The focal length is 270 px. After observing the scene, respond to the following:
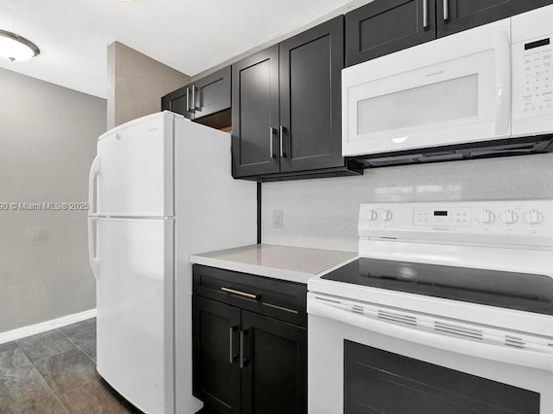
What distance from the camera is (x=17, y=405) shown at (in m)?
1.62

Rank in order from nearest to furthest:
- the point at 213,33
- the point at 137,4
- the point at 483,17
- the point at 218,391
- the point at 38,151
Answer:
the point at 483,17, the point at 218,391, the point at 137,4, the point at 213,33, the point at 38,151

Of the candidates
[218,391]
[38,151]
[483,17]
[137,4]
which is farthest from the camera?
[38,151]

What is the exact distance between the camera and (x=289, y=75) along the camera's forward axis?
5.02 feet

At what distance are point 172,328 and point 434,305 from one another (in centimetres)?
127

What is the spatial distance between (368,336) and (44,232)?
3.19 metres

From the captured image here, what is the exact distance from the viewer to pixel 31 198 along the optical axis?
261 centimetres

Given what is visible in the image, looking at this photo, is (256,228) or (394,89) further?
(256,228)

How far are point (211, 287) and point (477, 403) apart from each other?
3.80 ft

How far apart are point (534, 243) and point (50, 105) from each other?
12.9ft

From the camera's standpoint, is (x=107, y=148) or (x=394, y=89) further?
(x=107, y=148)

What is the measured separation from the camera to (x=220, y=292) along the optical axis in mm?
1430

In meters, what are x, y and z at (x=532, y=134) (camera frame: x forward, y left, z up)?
(0.93, -0.87, 0.25)

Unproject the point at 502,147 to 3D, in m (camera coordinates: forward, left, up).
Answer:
(1.10, -0.91, 0.24)

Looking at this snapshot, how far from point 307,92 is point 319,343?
48.0 inches

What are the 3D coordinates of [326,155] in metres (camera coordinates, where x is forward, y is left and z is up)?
(1.41, -0.26, 0.27)

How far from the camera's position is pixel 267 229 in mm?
2036

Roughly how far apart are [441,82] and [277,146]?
32.5 inches

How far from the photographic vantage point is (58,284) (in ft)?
9.15

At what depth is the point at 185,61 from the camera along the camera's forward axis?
2436 mm

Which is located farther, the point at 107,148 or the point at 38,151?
the point at 38,151

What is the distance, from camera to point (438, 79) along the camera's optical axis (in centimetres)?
107

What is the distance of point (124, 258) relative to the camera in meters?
1.62
